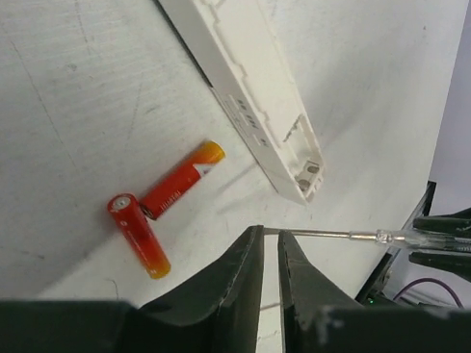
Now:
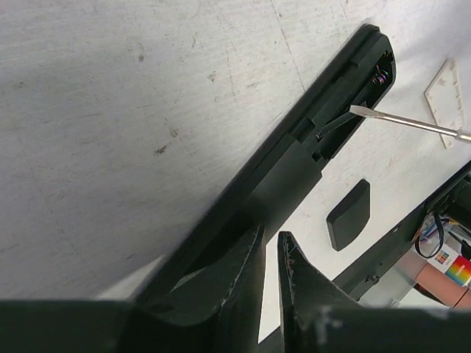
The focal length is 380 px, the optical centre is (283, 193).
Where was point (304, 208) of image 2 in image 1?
out of view
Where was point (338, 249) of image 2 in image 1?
out of view
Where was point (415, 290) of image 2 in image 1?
out of view
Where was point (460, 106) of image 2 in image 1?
hidden
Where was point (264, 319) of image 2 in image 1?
out of view
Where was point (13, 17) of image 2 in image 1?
out of view
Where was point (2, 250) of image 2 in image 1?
out of view
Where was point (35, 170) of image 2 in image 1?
out of view
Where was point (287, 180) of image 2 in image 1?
out of view
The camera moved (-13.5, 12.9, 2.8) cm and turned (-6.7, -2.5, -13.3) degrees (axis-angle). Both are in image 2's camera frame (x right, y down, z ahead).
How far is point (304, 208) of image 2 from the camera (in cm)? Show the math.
Same point in image 1: out of view, so can't triangulate
Estimated depth ≈ 20.6 cm
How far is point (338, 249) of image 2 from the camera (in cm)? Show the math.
Same point in image 1: out of view, so can't triangulate
Estimated depth ≈ 27.9 cm
